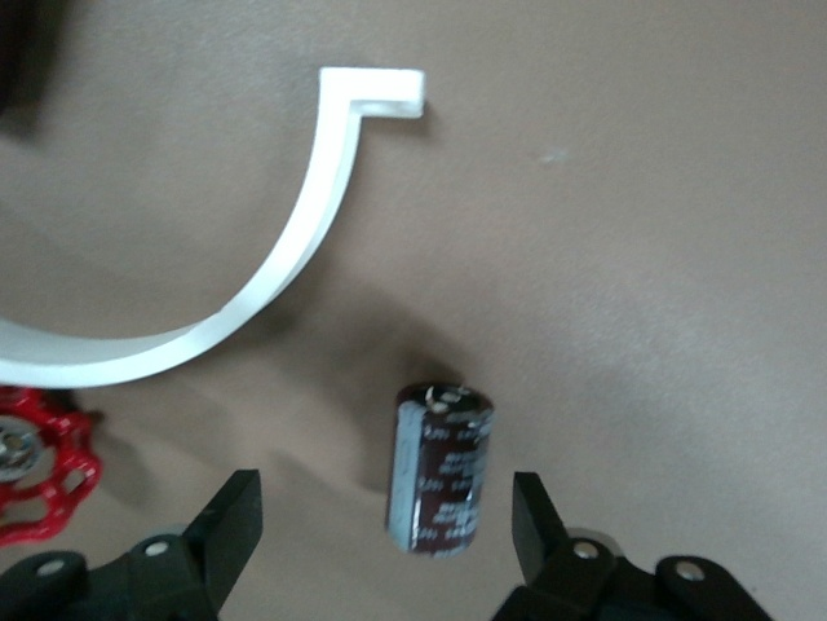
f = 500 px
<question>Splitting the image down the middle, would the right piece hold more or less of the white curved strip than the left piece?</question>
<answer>less</answer>
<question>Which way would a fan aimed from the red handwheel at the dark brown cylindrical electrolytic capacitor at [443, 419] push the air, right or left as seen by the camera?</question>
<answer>right</answer>
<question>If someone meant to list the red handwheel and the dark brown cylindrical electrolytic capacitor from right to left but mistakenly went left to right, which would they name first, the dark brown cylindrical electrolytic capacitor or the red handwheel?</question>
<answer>the red handwheel</answer>
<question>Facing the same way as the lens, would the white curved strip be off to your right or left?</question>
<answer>left</answer>
